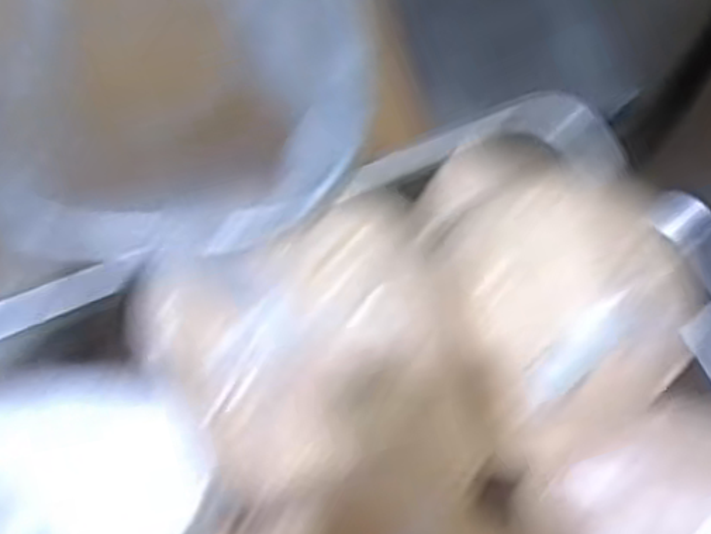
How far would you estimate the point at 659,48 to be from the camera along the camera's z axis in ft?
4.856

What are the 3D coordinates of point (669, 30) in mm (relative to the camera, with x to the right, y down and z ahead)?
(485, -366, 1472)

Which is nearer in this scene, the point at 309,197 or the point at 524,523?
the point at 309,197

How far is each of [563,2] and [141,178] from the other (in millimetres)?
950

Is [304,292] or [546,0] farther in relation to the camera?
[546,0]

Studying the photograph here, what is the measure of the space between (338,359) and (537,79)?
929 mm

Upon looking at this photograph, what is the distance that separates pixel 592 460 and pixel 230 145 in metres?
0.412

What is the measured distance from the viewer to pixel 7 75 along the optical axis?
716 mm

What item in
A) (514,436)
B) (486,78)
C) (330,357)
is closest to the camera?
(330,357)

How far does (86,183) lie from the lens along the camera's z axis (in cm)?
75.7

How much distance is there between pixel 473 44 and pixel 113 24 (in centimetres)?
87.5

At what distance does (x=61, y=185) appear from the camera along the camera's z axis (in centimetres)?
73.3

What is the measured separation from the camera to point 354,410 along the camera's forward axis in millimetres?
668

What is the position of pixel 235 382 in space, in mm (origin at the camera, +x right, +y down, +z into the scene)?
(-84, 81, 676)

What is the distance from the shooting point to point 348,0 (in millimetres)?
772

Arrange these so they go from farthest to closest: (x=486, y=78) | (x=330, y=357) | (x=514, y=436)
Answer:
1. (x=486, y=78)
2. (x=514, y=436)
3. (x=330, y=357)

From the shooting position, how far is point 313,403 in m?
0.661

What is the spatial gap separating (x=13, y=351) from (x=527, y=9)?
1.018 m

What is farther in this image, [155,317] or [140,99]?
[140,99]

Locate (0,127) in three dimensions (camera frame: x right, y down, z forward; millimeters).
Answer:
(-264, -104, 704)

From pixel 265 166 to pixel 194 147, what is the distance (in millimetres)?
68

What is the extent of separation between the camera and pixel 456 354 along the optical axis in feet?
2.433

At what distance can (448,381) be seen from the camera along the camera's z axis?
2.411 ft
